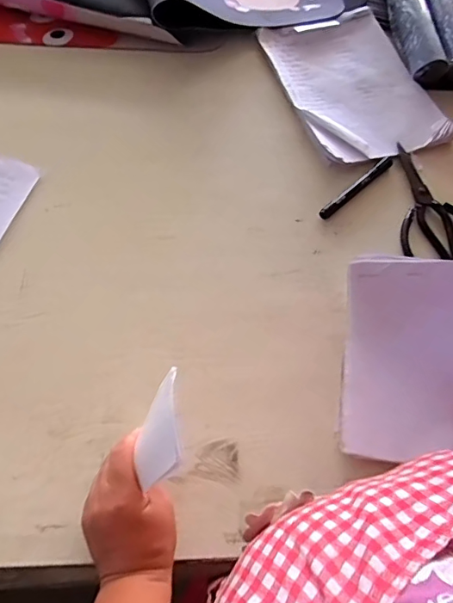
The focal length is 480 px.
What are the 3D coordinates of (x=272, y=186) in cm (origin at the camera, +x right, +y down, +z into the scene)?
(6.2, -15.6, 63.5)

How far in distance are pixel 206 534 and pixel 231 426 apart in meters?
0.100

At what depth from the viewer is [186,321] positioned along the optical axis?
0.564m

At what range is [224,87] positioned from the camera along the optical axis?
0.690 meters

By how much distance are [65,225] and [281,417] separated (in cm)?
34.5

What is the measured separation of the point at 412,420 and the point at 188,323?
258mm

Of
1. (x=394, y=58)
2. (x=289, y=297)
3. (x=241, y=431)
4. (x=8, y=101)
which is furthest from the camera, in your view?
(x=394, y=58)

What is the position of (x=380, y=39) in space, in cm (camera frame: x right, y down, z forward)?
(25.0, -42.6, 74.2)

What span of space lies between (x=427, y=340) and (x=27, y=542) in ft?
1.433

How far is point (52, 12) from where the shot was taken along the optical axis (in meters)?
0.713

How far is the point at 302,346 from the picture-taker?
56.2 cm

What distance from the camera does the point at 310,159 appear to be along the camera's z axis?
2.106ft

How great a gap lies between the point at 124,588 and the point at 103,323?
0.256m

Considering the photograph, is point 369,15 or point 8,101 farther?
point 369,15

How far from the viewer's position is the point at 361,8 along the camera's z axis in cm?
75.2

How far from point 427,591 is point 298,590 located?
0.065 m

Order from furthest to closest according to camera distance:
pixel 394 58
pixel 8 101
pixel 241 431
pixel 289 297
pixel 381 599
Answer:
pixel 394 58, pixel 8 101, pixel 289 297, pixel 241 431, pixel 381 599

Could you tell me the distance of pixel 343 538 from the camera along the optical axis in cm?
29.3

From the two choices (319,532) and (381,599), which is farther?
(319,532)

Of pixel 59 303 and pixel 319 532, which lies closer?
pixel 319 532

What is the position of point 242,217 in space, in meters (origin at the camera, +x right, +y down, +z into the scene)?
(0.021, -0.112, 0.621)

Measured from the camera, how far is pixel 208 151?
2.154 feet

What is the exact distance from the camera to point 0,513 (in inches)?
18.96
